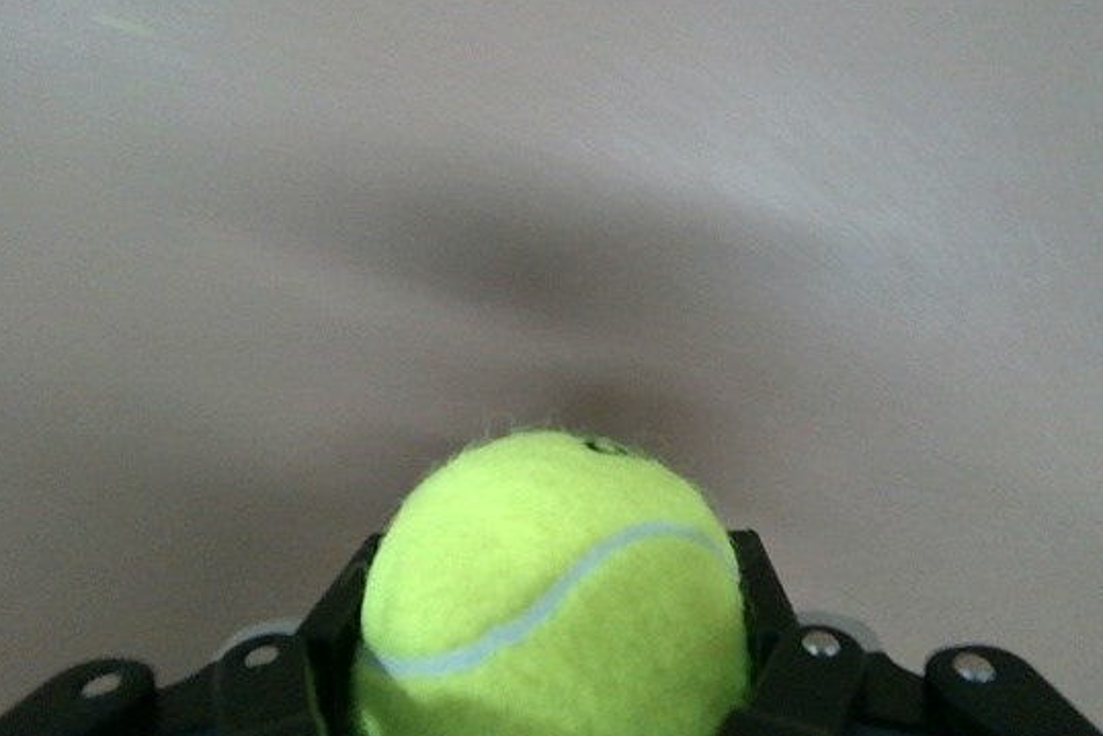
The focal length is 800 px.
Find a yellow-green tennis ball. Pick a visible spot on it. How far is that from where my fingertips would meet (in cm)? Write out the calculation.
Where the fingertips would meet: at (563, 564), depth ≈ 16.4 cm
Yellow-green tennis ball: at (554, 609), depth ≈ 10.6 cm
Forward = object depth − fingertip depth = 10.6 − 16.4 = -5.8 cm
Right of the fingertips ≈ 0.3 cm
Down from the fingertips ≈ -1.5 cm
Straight-line distance = √(forward² + right² + down²) = √((-5.8)² + 0.3² + (-1.5)²) = 6.0 cm
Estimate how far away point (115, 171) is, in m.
0.271
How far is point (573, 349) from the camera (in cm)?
26.4
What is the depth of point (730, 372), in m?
0.259
